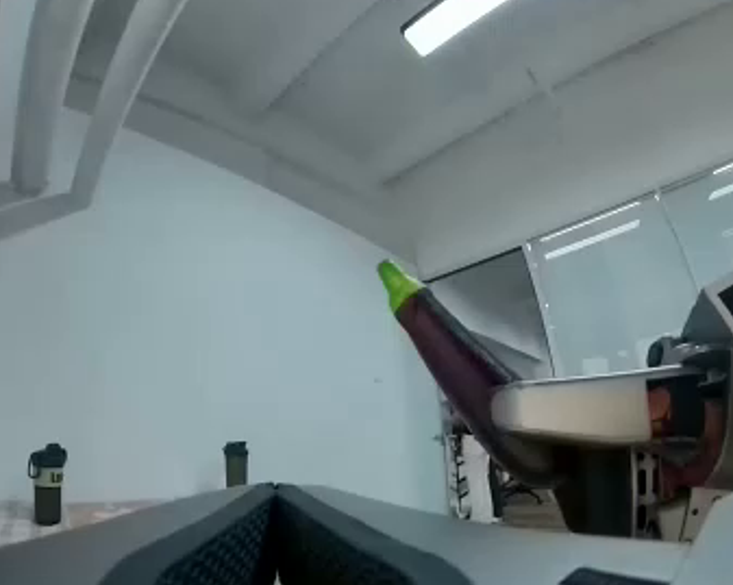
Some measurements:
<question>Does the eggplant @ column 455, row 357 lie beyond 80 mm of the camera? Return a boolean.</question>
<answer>True</answer>
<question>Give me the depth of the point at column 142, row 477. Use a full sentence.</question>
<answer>Along the camera's viewing axis, the point at column 142, row 477 is 815 mm out.</answer>
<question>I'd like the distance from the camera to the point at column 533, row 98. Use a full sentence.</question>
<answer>From where the picture was taken, the point at column 533, row 98 is about 2715 mm away.</answer>
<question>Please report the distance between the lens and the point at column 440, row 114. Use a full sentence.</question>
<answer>The estimated depth of the point at column 440, row 114 from the camera is 2683 mm.</answer>
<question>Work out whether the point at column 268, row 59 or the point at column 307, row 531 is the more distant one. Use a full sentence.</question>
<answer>Measured from the camera, the farther of the point at column 268, row 59 and the point at column 307, row 531 is the point at column 268, row 59.</answer>
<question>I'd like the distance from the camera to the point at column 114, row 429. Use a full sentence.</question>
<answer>From the lens, the point at column 114, row 429 is about 795 mm away.</answer>
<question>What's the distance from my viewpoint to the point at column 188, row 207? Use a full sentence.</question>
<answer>Measured from the camera, the point at column 188, row 207 is 1307 mm away.</answer>
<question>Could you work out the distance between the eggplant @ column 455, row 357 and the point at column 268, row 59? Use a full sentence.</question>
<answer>The direct distance between the eggplant @ column 455, row 357 and the point at column 268, row 59 works out to 2340 mm.</answer>
